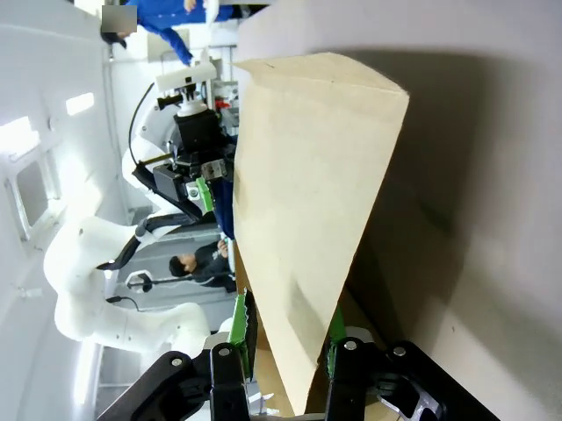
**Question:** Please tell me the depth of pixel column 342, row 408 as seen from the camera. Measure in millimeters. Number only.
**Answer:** 83

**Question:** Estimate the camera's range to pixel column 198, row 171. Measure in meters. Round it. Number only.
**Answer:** 0.36

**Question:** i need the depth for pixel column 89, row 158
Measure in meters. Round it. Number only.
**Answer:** 3.90

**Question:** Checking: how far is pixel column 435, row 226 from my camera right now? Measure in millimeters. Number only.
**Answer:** 166

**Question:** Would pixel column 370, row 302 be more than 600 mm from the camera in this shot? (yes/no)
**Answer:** no

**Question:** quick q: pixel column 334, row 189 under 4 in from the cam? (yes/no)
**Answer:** no

